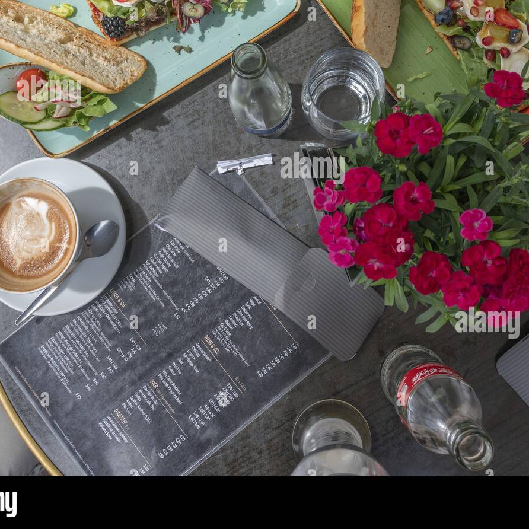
Operator: What's the depth of the paper napkin holder @ column 273, row 264 in this frame?
(a) 15.0 inches (b) 9.2 inches (c) 24.4 inches
Robot: (c) 24.4 inches
Operator: What's the depth of the small mint green plate @ column 161, row 40 in this frame?
(a) 41.3 inches (b) 25.9 inches
Robot: (b) 25.9 inches
Operator: What's the depth of the open-faced sandwich @ column 477, row 8 in this frame?
(a) 24.9 inches (b) 14.7 inches
Robot: (a) 24.9 inches
Operator: What's the depth of the laminated menu card in this frame?
(a) 24.3 inches (b) 14.6 inches
Robot: (a) 24.3 inches
Operator: What's the depth of the white saucer @ column 88, row 214 in this frame?
(a) 24.5 inches (b) 12.7 inches
Robot: (a) 24.5 inches
